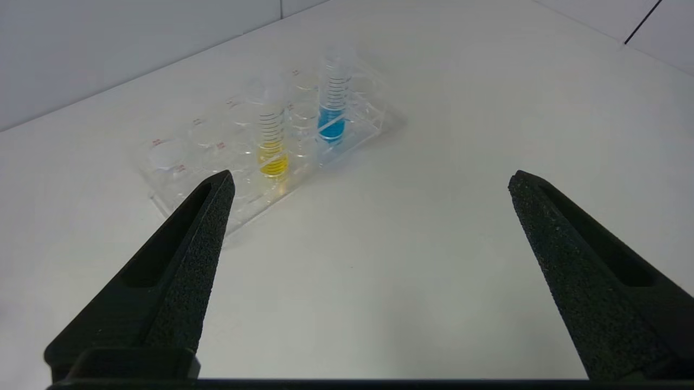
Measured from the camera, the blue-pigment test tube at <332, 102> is thirty-two centimetres away.
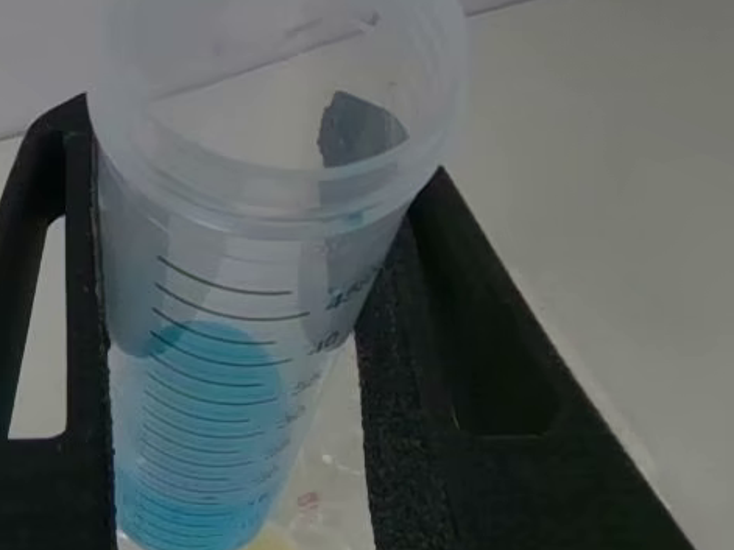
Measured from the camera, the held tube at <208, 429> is twelve centimetres away.
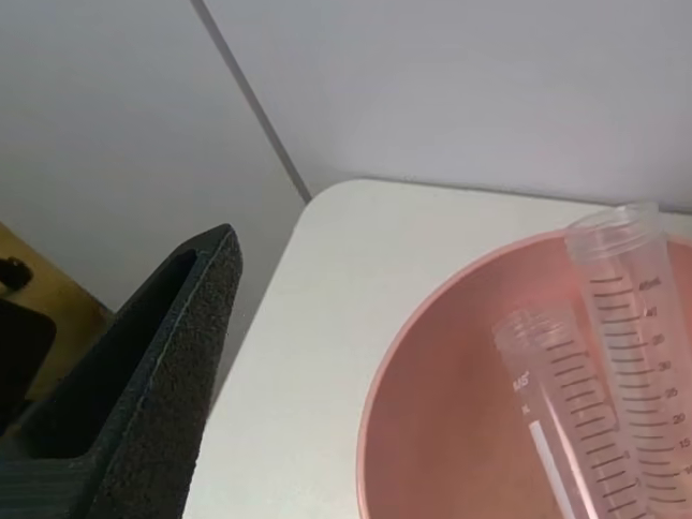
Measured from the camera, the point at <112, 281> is seventy-four centimetres away.
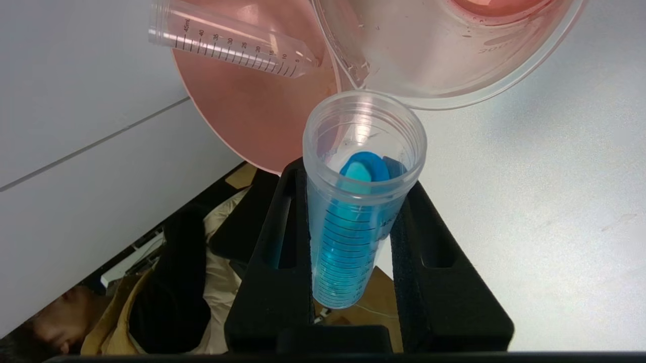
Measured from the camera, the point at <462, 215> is twenty-seven centimetres away.
